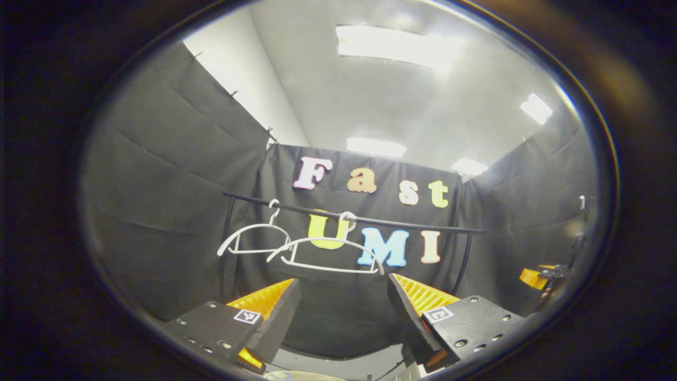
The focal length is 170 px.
Let me know the depth of the ceiling at (371, 101). Give it in m. Number only.
2.15

checking depth order, the black rail at (371, 221) or the point at (215, 269) nearer the camera?
black rail at (371, 221)

Say which is nearer to the lens: the point at (456, 132) or the point at (454, 256).
point at (454, 256)

I'd like to know the distance between the point at (358, 94) and the ceiling at (371, 101). Give it in m. Number only.
0.22

Judge whether the point at (382, 193) lies more than 0.8 m away from the camera. Reply YES or NO.
YES

Estimate, in the real 3D scene, the distance from the black rail at (371, 221) to the point at (215, 269). Give it in m. Number only.
1.09

